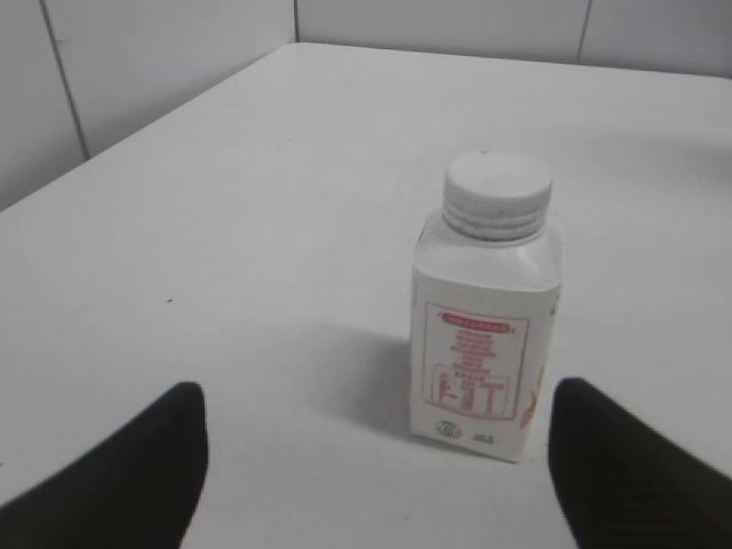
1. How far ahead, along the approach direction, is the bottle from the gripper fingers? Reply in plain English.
Still 7.3 centimetres.
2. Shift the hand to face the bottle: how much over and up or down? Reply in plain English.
Move 3.7 centimetres right and 0.4 centimetres up.
